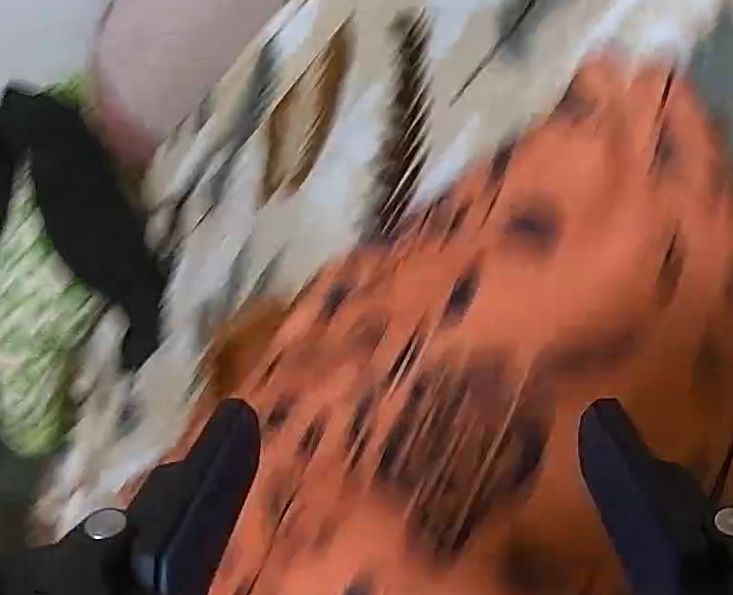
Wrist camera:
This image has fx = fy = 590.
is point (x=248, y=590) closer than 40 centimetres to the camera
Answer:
Yes.
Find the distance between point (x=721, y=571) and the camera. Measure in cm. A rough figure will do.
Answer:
The depth of point (x=721, y=571) is 7 centimetres.
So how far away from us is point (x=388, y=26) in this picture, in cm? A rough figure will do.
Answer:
The distance between the lens and point (x=388, y=26) is 40 centimetres.
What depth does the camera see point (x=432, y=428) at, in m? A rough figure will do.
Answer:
From where the picture was taken, point (x=432, y=428) is about 0.22 metres away.
